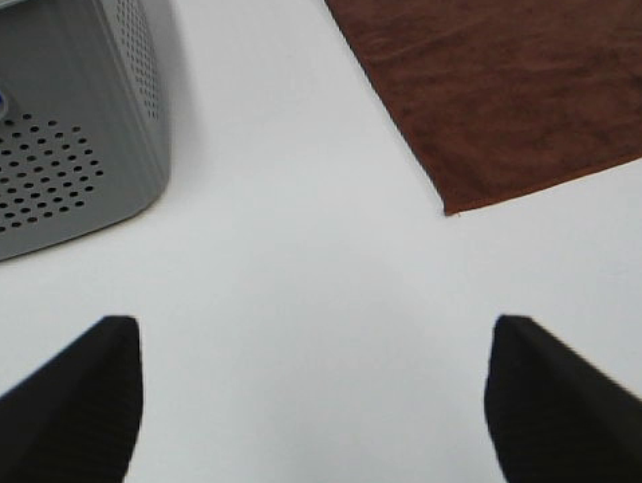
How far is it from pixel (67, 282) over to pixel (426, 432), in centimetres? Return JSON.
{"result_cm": 25.4}

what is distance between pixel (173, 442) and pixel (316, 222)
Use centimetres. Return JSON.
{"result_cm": 16.8}

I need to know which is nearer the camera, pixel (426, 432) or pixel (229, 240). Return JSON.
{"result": "pixel (426, 432)"}

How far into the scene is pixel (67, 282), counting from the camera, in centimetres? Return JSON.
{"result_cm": 45.1}

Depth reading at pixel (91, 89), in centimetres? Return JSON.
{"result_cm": 38.1}

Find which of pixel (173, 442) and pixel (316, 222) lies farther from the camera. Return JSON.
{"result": "pixel (316, 222)"}

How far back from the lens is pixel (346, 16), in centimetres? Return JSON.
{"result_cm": 59.7}

